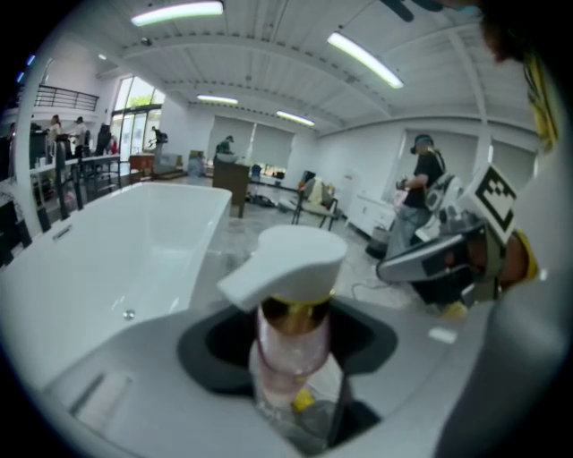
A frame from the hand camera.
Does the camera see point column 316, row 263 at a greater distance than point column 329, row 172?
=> no
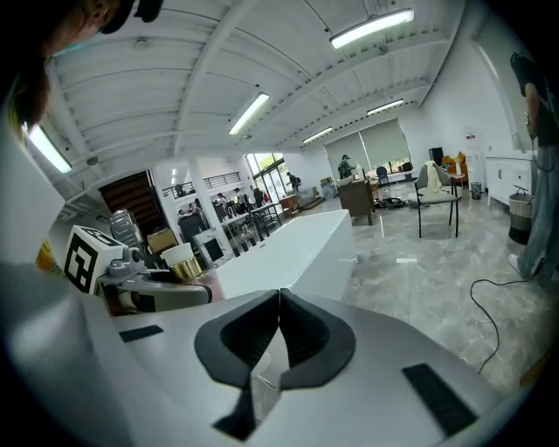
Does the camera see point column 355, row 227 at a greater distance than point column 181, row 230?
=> no
